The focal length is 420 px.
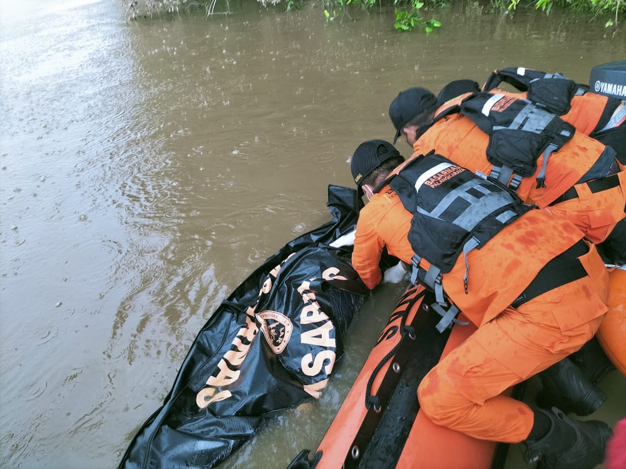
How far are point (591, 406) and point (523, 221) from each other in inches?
37.1

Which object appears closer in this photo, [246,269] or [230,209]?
[246,269]

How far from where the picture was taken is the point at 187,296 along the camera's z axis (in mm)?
3193

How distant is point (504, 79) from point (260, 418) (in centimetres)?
256

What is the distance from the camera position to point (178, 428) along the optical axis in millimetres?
2188

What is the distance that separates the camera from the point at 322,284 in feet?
8.49

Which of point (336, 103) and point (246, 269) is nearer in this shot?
point (246, 269)

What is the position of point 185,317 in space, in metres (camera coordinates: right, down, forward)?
(-0.92, 0.60, 3.03)

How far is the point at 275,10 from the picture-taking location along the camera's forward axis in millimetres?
10141

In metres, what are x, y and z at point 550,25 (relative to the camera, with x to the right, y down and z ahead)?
(3.67, -3.23, 6.47)

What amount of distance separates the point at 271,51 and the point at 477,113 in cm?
603

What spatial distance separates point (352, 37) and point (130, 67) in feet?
13.3

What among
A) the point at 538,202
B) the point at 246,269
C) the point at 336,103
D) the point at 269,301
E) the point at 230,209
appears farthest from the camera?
the point at 336,103

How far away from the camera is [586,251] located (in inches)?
68.5

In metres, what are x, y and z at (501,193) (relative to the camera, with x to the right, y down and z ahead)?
(0.82, -0.18, 1.81)

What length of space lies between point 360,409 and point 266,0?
1028cm

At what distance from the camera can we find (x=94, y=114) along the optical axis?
6.10m

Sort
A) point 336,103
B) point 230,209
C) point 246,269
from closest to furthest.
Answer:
point 246,269 < point 230,209 < point 336,103

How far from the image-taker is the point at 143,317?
3.08 meters

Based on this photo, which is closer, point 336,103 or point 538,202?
point 538,202

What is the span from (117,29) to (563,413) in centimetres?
1161

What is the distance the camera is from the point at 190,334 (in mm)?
2893

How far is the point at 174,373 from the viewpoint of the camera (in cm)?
266
